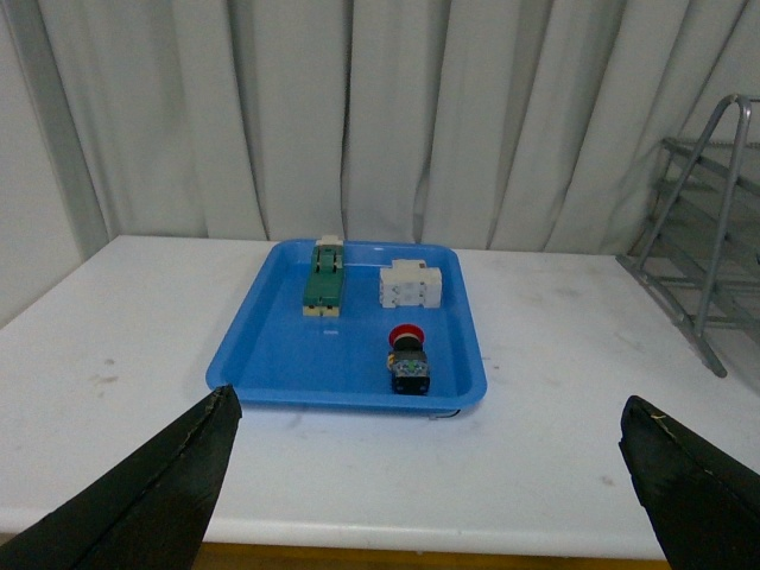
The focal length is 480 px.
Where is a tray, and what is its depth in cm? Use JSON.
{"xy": [280, 356], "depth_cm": 51.3}
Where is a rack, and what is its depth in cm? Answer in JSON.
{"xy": [714, 284], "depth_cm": 53.0}
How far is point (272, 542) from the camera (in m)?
0.350
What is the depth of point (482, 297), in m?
0.630
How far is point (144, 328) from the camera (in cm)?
55.6
